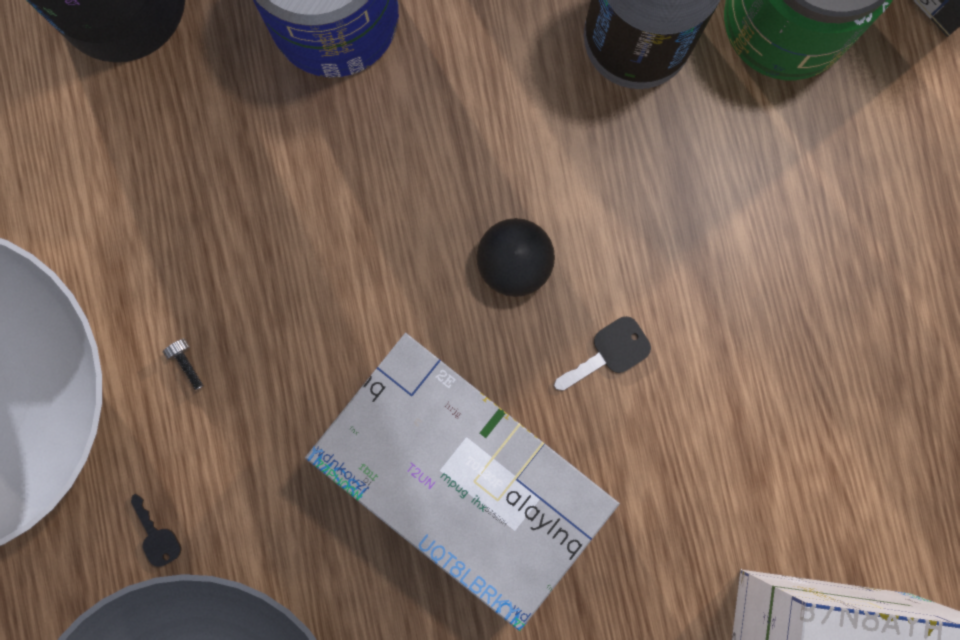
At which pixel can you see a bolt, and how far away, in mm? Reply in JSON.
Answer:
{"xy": [183, 361], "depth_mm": 779}

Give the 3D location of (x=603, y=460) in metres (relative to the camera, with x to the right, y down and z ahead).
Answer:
(0.068, 0.078, 0.784)

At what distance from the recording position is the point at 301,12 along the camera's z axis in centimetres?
69.3

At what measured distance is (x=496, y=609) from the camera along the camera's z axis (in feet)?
2.32

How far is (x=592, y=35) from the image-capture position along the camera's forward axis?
0.77 meters

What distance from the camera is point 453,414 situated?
2.349 ft

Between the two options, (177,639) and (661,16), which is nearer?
(661,16)

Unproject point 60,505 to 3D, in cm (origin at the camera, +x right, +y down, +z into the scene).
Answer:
(-23.2, 10.2, 78.2)

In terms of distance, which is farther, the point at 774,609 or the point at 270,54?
the point at 270,54

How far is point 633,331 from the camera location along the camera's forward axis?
787 millimetres

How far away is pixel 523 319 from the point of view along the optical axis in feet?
2.60

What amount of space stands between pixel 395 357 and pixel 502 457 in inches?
2.92

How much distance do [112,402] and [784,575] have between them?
38.4 centimetres

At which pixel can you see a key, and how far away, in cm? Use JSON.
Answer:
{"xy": [156, 537], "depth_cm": 77.7}

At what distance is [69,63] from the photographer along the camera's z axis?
80.3 centimetres

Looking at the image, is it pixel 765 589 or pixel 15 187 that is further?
pixel 15 187

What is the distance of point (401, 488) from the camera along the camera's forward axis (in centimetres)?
71.3

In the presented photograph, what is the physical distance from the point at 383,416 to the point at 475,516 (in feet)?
0.22

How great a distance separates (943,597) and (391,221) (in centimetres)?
36.9
